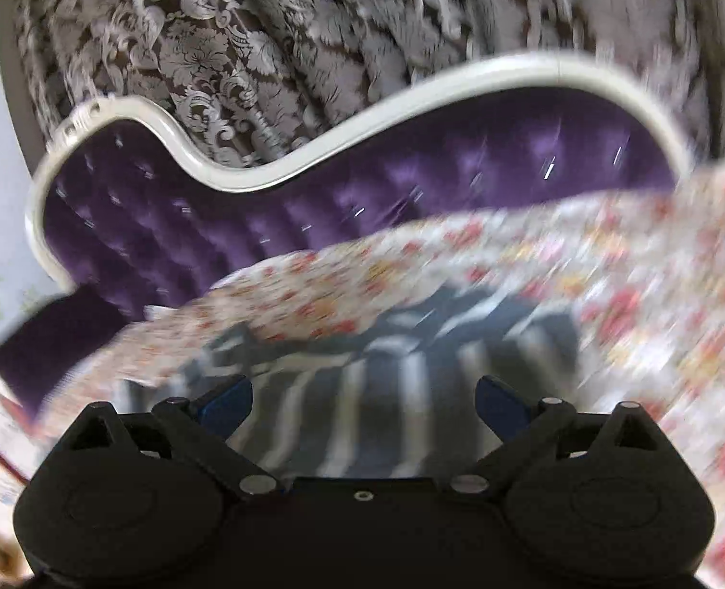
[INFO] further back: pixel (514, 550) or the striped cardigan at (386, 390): the striped cardigan at (386, 390)
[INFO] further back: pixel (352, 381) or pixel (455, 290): pixel (455, 290)
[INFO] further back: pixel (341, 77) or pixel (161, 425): pixel (341, 77)
